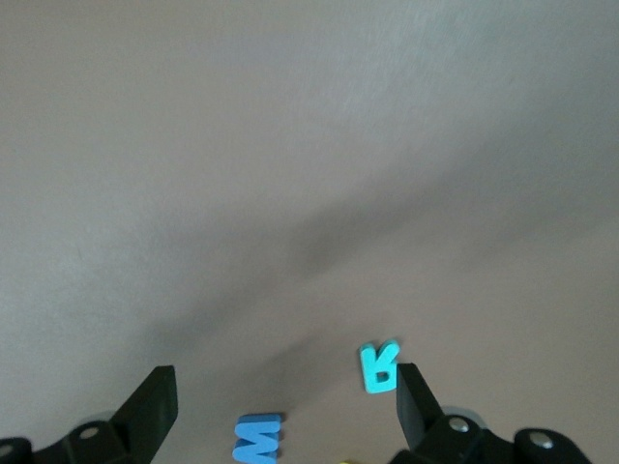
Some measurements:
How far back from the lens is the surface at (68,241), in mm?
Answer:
Roughly 242 mm.
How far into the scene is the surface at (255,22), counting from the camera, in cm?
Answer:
I'd estimate 21.9 cm.
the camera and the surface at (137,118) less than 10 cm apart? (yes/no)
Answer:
no
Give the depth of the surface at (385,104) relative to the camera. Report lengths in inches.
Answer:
Maybe 9.0 in.
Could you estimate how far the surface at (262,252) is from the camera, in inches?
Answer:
Somewhere near 9.6 in.
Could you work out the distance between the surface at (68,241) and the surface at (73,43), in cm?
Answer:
That's roughly 12.1 cm.
